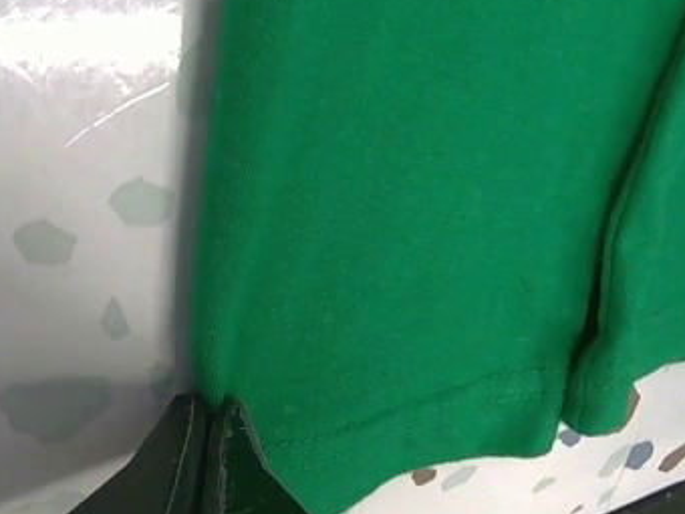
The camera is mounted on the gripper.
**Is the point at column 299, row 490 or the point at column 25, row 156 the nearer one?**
the point at column 25, row 156

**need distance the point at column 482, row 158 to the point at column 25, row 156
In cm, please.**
8.4cm

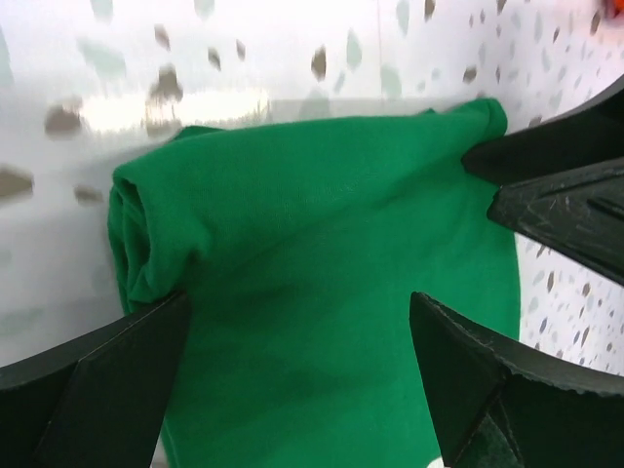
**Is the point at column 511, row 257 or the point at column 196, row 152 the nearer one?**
the point at column 196, row 152

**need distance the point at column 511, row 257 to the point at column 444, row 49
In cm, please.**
14.3cm

